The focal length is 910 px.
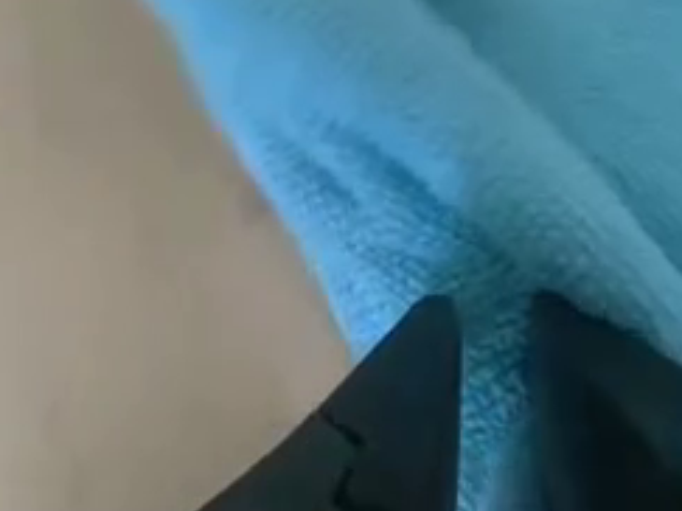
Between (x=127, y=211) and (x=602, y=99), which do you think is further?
(x=127, y=211)

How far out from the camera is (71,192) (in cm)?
14.8

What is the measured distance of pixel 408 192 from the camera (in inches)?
4.23

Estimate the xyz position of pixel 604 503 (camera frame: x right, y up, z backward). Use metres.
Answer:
(0.023, -0.021, -0.078)

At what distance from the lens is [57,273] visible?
145mm

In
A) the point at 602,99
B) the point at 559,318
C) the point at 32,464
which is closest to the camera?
the point at 559,318

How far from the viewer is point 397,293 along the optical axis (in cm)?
11.0

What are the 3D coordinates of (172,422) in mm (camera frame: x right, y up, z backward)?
(-24, -24, -136)

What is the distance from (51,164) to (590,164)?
0.282 ft

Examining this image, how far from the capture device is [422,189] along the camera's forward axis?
107 millimetres

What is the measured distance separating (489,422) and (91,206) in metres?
0.075

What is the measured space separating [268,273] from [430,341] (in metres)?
0.051

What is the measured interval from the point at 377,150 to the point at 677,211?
3.9 cm

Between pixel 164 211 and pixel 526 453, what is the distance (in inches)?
2.73

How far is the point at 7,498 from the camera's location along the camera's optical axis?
0.455 feet

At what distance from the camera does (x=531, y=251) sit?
0.102m

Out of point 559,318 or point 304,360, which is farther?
point 304,360

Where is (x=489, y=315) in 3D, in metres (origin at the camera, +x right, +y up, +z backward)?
(0.017, -0.007, -0.104)

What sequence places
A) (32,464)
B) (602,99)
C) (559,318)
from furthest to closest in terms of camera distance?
1. (32,464)
2. (602,99)
3. (559,318)

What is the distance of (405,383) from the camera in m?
0.080

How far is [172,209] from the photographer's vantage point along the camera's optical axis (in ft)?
0.469

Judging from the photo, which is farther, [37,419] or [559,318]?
[37,419]

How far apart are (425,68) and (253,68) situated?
22mm
